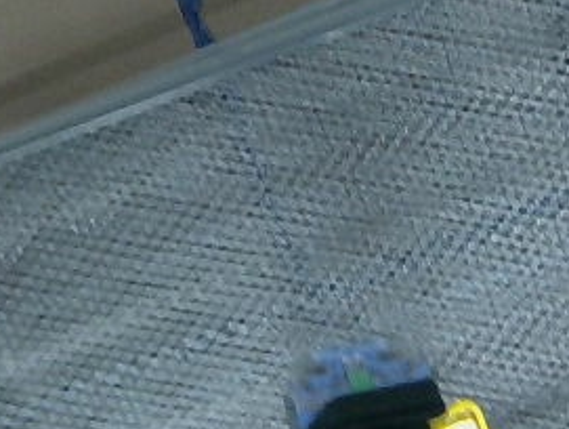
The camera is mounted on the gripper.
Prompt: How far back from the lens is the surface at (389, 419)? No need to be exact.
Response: From the lens, the surface at (389, 419) is about 281mm away.

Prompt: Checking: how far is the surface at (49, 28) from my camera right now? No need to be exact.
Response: From the look of it, the surface at (49, 28) is 368mm from the camera.

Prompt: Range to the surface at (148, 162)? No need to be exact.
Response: The distance between the lens and the surface at (148, 162) is 374mm.

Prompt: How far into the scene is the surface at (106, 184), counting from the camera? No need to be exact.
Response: Seen from the camera, the surface at (106, 184) lies at a depth of 374mm.

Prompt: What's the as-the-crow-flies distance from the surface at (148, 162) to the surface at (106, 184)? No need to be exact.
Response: Measured point to point, the surface at (148, 162) and the surface at (106, 184) are 18mm apart.

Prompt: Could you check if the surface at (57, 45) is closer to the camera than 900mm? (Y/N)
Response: Y.

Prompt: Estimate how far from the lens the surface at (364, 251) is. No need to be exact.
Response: The surface at (364, 251) appears at a camera distance of 385mm.

